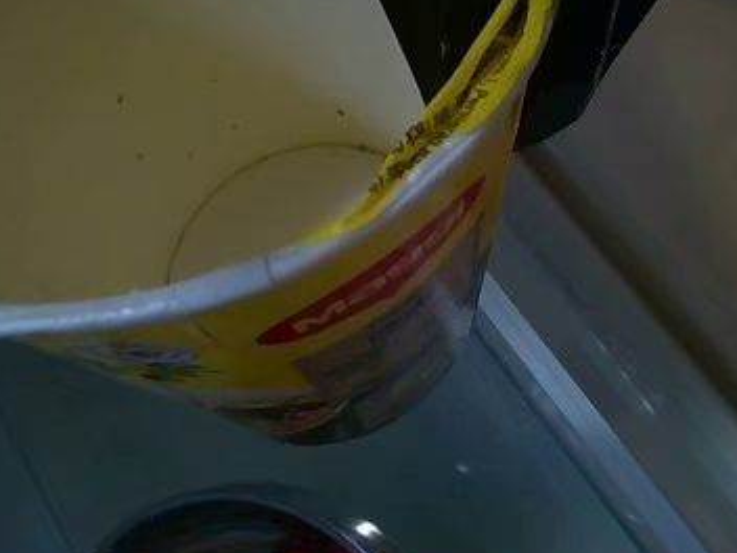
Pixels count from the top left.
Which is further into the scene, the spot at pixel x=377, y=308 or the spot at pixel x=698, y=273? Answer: The spot at pixel x=698, y=273 is more distant.
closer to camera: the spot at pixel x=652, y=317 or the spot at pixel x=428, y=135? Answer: Going with the spot at pixel x=428, y=135.
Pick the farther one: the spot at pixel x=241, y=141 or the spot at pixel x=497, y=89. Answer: The spot at pixel x=241, y=141, I'd say.
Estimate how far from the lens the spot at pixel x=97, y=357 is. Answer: That's 68 mm.
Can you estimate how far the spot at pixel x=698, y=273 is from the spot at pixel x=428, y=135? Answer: 611 mm
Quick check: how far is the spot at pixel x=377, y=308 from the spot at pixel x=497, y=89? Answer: Roughly 21 mm.
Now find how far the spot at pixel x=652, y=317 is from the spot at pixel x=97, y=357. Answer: I'd say 597 mm.
